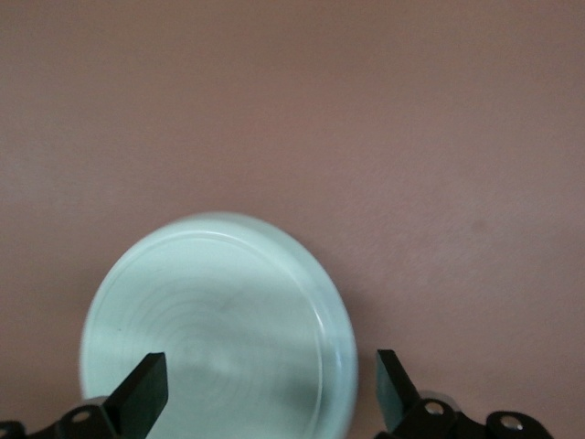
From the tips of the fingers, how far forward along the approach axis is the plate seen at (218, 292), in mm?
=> 54 mm
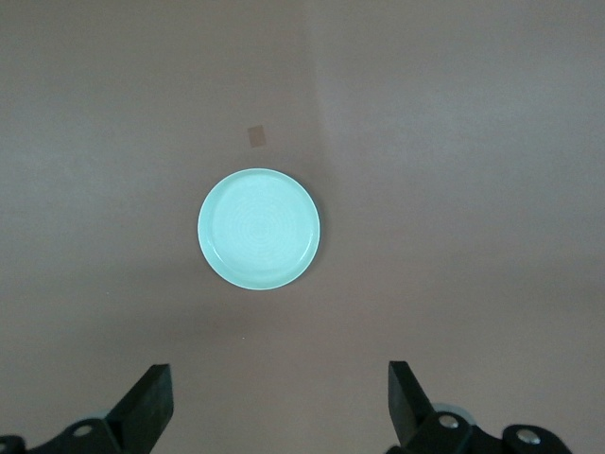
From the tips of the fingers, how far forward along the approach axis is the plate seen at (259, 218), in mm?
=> 404 mm
